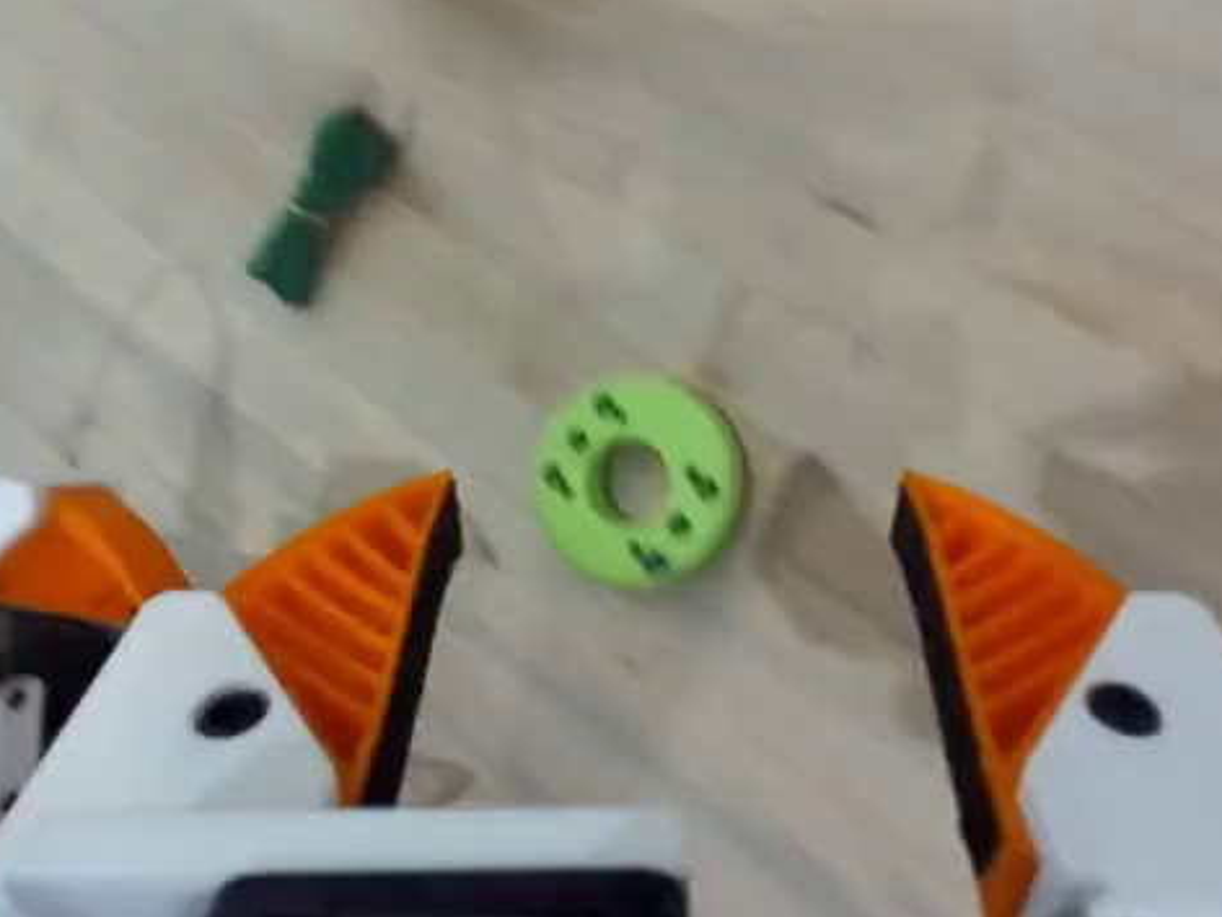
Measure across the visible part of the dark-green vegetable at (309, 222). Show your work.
Actual size ≈ 9.4 cm
Opposite edges: (269, 286), (374, 120)
Apparent size = √((374 - 269)² + (286 - 120)²) = 196 px
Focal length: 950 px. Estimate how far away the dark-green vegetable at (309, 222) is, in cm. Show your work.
Distance = focal length · actual size / apparent size = 950 · 9.4 / 196 = 45.6 cm
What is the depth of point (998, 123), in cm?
34.7
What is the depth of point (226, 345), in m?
0.497
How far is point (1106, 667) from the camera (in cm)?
11.8
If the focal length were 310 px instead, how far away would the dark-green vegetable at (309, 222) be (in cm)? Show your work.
Distance = focal length · actual size / apparent size = 310 · 9.4 / 196 = 14.9 cm
